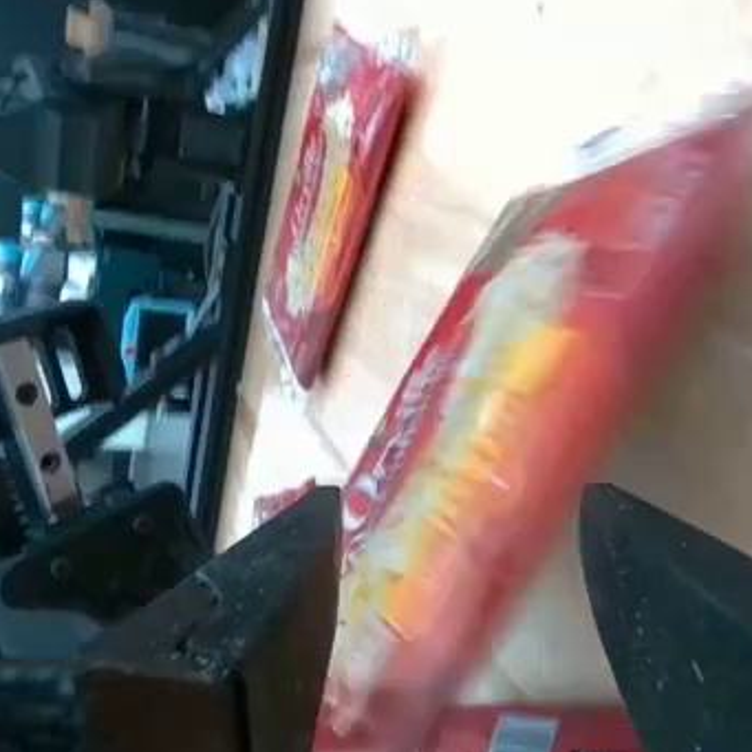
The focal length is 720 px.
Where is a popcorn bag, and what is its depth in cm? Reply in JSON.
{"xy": [364, 73], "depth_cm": 32.5}
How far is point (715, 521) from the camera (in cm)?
14.6
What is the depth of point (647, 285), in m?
0.120
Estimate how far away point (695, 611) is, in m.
0.073
